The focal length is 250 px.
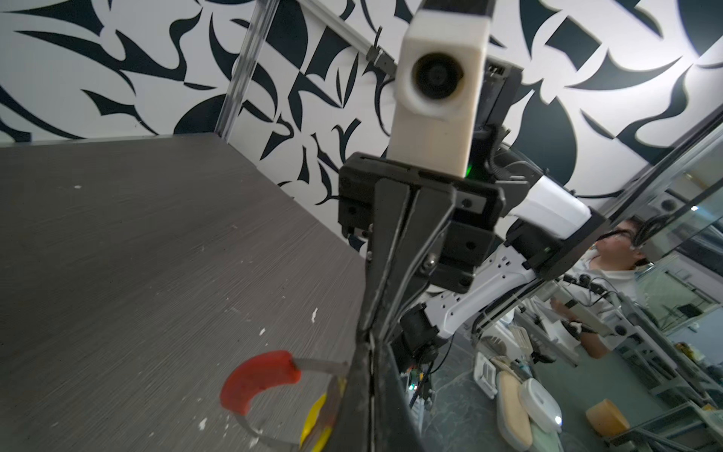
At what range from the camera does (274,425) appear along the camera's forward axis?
0.354 meters

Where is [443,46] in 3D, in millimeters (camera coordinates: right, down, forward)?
(27, -59, 94)

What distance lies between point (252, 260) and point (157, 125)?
1.453 feet

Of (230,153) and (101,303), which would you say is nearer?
(101,303)

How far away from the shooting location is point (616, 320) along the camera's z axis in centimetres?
66.1

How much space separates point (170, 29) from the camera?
0.547 metres

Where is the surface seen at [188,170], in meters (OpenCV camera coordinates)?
(-0.442, -0.104, 0.610)

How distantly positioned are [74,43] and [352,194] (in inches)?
24.84

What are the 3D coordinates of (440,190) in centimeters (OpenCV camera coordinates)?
(3.8, -1.3, 13.8)

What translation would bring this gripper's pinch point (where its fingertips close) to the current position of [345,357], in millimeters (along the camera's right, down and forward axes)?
(-50, 209, 403)

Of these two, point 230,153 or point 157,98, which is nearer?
point 157,98

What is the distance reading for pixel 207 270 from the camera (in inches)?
18.02

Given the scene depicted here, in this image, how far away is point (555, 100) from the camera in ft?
1.967

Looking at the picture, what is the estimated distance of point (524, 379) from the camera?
74.1cm

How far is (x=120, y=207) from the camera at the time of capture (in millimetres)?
448

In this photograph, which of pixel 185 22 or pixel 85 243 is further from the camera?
pixel 185 22

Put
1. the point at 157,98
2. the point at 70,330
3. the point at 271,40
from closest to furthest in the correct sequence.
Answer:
the point at 70,330 → the point at 157,98 → the point at 271,40

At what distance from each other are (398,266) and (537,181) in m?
0.248

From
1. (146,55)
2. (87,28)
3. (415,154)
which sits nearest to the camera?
(415,154)

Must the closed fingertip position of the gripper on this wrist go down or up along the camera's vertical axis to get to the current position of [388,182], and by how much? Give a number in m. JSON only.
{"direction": "up", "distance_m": 0.069}

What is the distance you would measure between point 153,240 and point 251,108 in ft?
1.684

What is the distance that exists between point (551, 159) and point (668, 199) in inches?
9.37

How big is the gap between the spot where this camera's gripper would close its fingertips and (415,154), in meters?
0.107

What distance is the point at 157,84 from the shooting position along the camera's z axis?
59.0 cm

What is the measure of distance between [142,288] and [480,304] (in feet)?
1.765

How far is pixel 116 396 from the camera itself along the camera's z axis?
28.8cm

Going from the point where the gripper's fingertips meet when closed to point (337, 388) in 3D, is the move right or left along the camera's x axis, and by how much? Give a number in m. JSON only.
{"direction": "left", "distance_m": 0.033}
